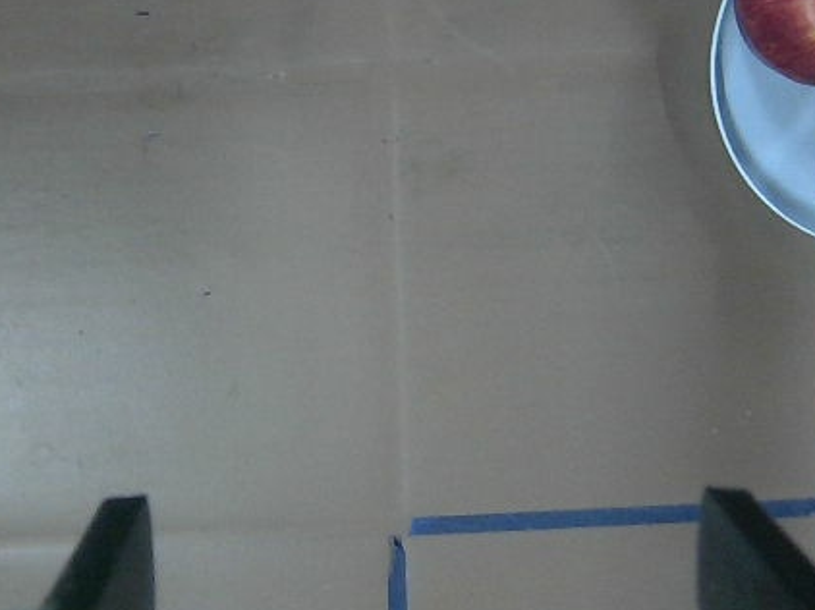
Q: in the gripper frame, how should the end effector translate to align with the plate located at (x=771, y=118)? right: 0.195 m, up: 0.065 m
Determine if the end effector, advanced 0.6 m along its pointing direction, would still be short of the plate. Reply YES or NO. NO
